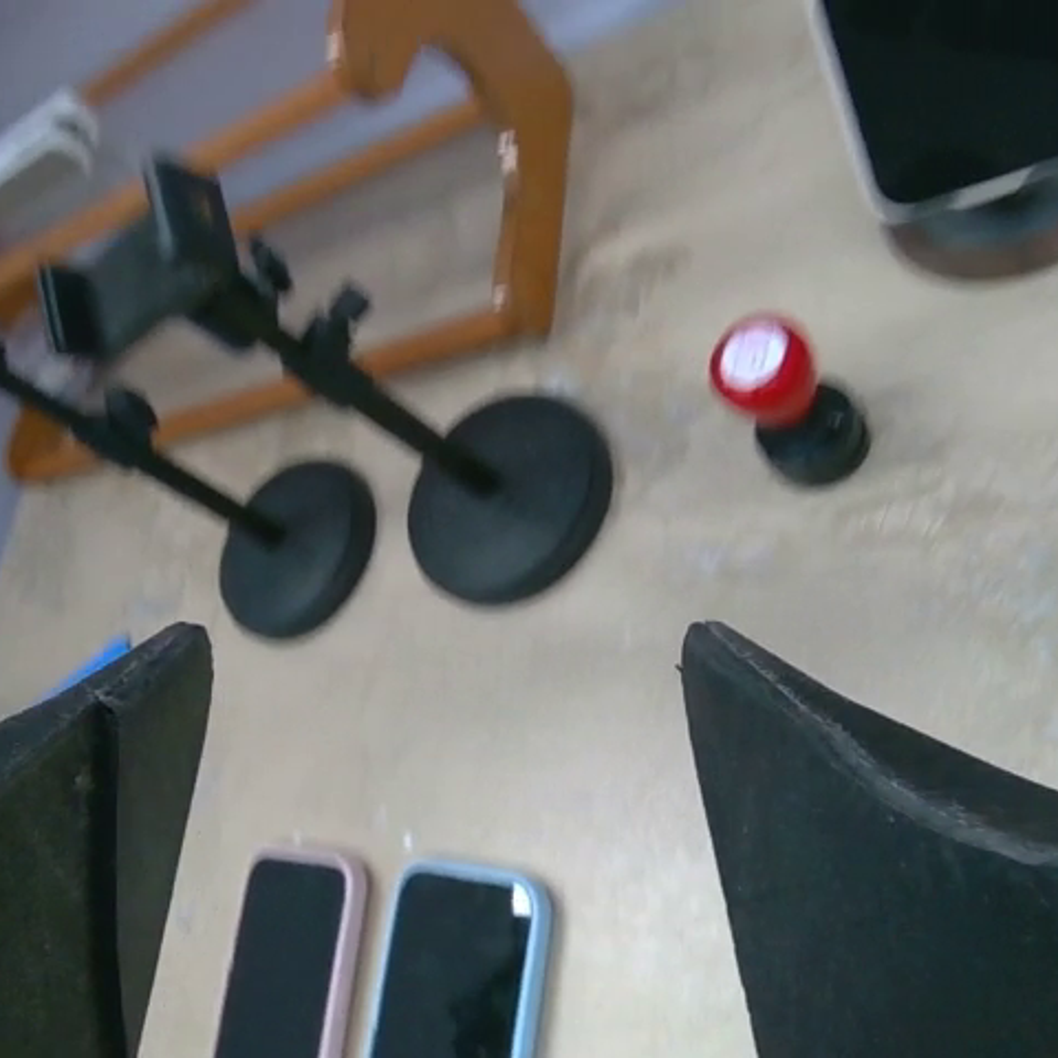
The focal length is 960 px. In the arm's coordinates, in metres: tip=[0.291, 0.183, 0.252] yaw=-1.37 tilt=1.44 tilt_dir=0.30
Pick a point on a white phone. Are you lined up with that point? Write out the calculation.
White phone: at (973, 78)
Where the gripper would land if lowered straight down: (888, 874)
Error right in the image ~ 0.101 m
Error up in the image ~ 0.224 m
Image right, in the arm's axes = (cos(yaw), sin(yaw)) = (cos(-1.37), sin(-1.37)) = (0.199, -0.980)
Image up, in the arm's axes = (-sin(yaw), cos(yaw)) = (0.980, 0.199)
Move = error right * image right + error up * image up = 0.101 * (0.199, -0.980) + 0.224 * (0.980, 0.199) = (0.240, -0.054) m
New position = tip + move = (0.291, 0.183) + (0.240, -0.054) = (0.531, 0.129) m
Distance to move = sqrt(0.240**2 + (-0.054)**2) = 0.246 m
Lined up (within 0.02 m)? 0.246 >= 0.02, so no
